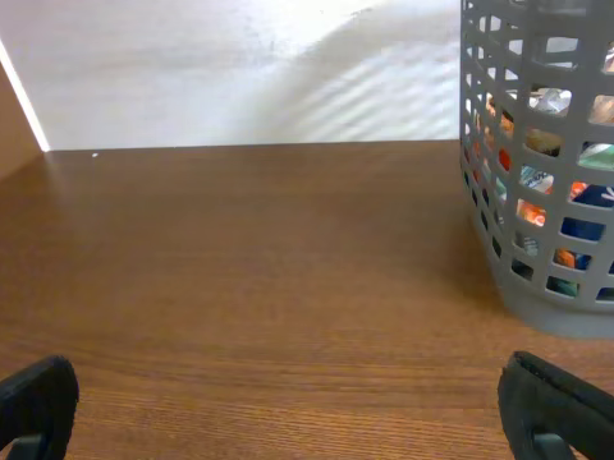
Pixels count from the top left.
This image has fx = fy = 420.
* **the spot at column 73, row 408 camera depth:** 0.086 m
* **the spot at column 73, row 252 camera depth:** 0.429 m
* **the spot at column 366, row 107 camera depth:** 0.583 m
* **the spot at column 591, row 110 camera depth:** 0.191 m
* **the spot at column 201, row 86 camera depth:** 0.599 m
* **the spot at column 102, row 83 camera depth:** 0.618 m
